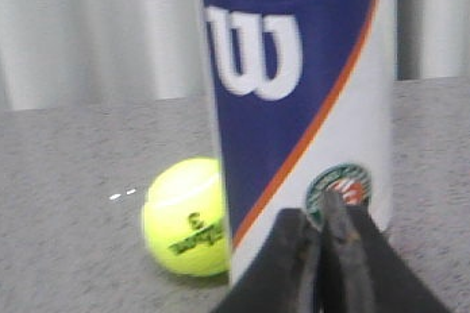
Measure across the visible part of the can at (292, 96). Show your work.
Real size ~ 6.7 cm
Edges: (212, 105), (391, 85)
Apparent size = sqrt((391 - 212)**2 + (105 - 85)**2) = 180 px
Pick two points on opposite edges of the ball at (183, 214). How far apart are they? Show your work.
Real size ~ 6.4 cm
Edges: (179, 162), (188, 275)
Apparent size = sqrt((188 - 179)**2 + (275 - 162)**2) = 113 px
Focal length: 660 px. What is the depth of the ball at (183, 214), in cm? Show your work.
Depth = focal length * real size / apparent size = 660 * 6.4 / 113 = 37.4 cm
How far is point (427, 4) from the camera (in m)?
0.656
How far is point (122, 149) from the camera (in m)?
0.554
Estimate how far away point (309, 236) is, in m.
0.112
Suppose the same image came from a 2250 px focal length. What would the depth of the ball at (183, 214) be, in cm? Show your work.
Depth = focal length * real size / apparent size = 2250 * 6.4 / 113 = 127.4 cm
